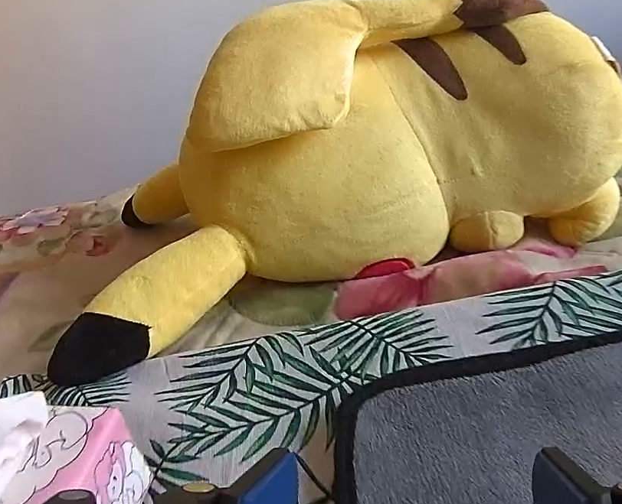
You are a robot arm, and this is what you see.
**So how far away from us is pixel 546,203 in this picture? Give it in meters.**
~0.436 meters

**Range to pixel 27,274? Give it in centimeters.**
~56.0 centimeters

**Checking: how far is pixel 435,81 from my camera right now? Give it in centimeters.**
~42.6 centimeters

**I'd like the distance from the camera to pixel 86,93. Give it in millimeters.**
~1404 millimeters

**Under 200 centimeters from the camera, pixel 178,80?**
yes

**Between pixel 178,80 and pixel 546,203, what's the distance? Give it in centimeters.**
~117.0 centimeters

